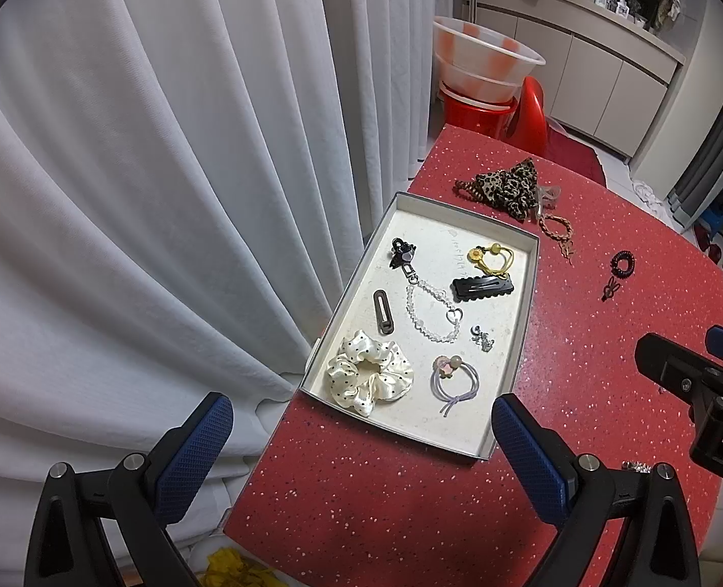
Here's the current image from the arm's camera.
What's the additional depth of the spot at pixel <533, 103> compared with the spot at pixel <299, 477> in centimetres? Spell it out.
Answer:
thirty-six centimetres
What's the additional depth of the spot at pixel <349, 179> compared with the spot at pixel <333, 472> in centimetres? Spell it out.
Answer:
thirty-three centimetres
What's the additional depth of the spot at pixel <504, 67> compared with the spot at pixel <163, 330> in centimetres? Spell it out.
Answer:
forty-one centimetres
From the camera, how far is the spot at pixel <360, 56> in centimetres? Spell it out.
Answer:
forty-eight centimetres
